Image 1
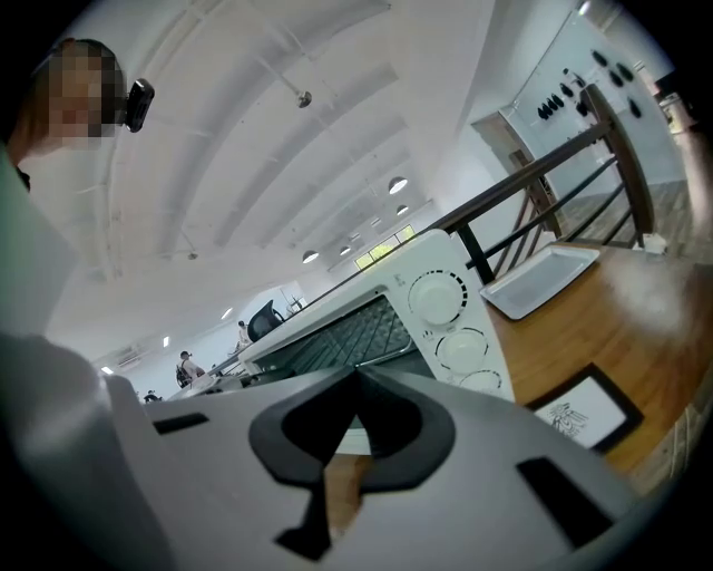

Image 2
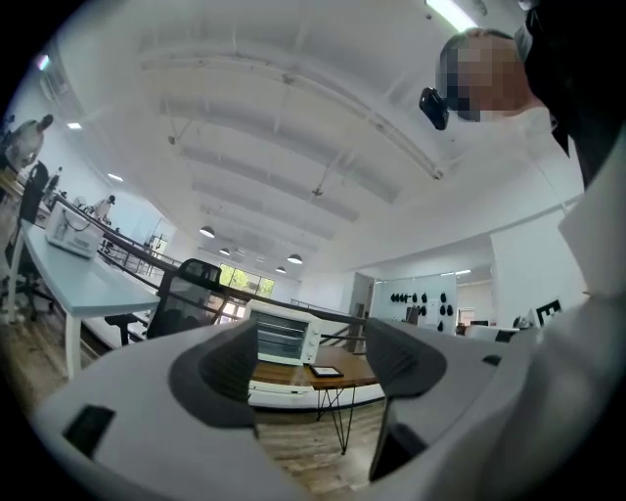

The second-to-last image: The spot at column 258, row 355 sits 0.271 m from the camera.
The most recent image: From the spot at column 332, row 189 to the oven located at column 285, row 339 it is 3.430 m.
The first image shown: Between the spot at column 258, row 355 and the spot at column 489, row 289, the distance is 0.639 m.
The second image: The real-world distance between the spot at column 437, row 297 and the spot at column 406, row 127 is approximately 3.897 m.
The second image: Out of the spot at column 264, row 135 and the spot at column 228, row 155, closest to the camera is the spot at column 264, row 135.
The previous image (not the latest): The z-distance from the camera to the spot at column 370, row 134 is 3.009 m.
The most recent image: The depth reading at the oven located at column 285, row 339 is 0.718 m.
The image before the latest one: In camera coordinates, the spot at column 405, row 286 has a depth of 0.152 m.
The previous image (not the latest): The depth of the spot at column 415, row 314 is 0.153 m.
